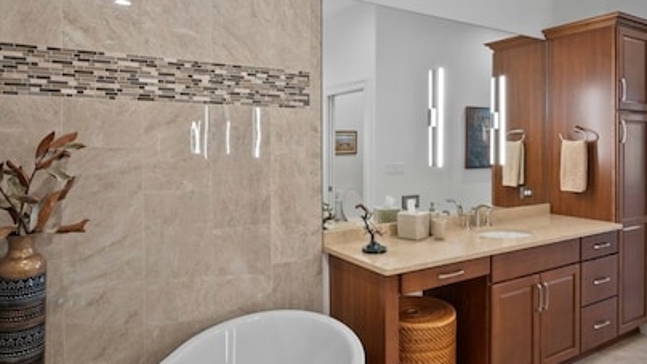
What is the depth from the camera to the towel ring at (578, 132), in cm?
312.9
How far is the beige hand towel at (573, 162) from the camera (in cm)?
311.5
